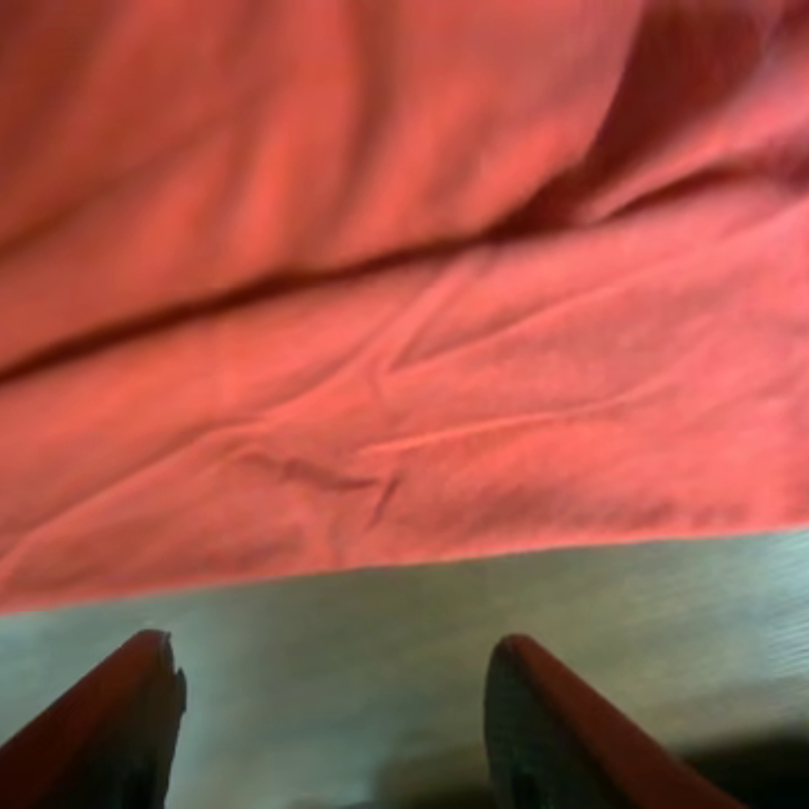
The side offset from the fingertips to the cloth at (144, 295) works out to 5.9 centimetres left.
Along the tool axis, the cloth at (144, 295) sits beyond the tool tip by 14.8 centimetres.
